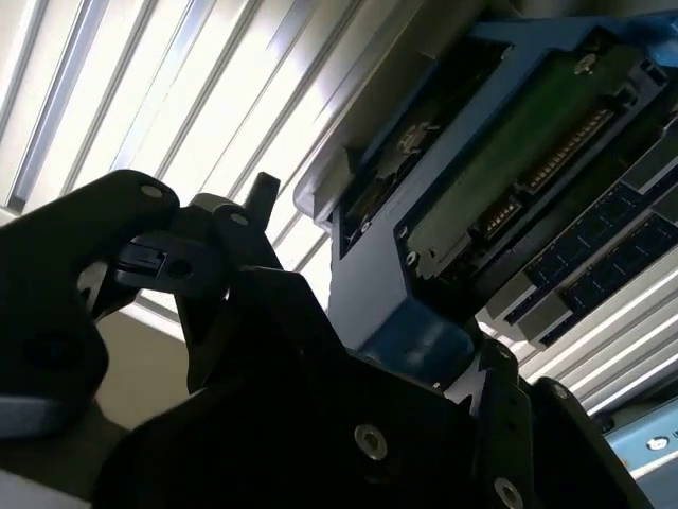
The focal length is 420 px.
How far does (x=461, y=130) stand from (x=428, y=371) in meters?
0.071

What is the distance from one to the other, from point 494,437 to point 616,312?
0.963 ft

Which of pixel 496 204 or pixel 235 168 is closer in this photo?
pixel 496 204

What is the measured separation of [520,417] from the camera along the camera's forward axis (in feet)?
0.285

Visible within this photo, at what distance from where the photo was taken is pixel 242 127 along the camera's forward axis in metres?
0.228

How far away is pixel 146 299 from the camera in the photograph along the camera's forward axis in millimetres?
287

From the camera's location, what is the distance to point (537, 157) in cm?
8.9

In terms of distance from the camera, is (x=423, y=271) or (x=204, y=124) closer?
(x=423, y=271)

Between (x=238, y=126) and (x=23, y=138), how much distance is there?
0.389 ft

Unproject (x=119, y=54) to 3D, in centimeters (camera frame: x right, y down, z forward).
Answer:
(-11.0, -10.0, 20.7)

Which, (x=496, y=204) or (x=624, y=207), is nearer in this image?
(x=496, y=204)

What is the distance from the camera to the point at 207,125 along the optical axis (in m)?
0.227

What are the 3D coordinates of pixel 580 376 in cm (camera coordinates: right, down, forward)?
(19.9, 10.2, 34.2)

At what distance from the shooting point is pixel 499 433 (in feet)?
0.259

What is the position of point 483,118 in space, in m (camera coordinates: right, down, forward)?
(0.040, -0.038, 0.116)

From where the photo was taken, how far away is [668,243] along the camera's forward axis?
0.242 metres

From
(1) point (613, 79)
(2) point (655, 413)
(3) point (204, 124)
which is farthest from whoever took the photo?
(2) point (655, 413)

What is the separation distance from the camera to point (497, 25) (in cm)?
14.7

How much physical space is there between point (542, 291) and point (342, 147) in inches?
5.89

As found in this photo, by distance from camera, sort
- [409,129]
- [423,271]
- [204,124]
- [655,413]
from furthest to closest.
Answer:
[655,413] → [204,124] → [409,129] → [423,271]

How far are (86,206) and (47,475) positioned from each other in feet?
0.169

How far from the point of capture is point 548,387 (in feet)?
0.354

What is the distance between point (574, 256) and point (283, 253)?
17.8cm
